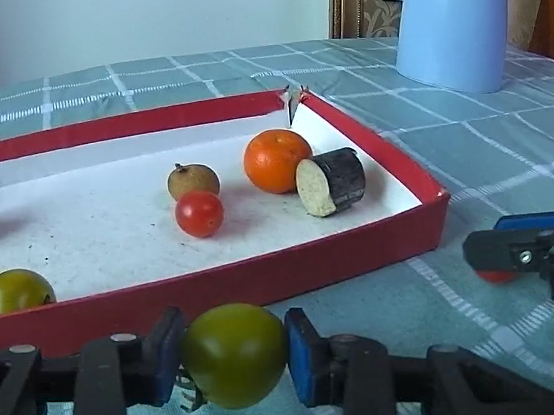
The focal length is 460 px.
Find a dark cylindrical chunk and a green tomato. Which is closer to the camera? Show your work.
Dark cylindrical chunk: pixel (330, 180), depth ≈ 25.0 cm
Green tomato: pixel (233, 351), depth ≈ 12.6 cm
Comparison: 12.6 < 25.0
Closer: green tomato
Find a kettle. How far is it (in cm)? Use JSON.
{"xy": [454, 10], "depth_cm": 47.1}
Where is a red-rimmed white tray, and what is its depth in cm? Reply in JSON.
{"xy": [78, 206], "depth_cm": 28.2}
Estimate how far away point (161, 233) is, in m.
0.257
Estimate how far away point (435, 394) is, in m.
0.082
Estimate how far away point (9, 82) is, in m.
1.075
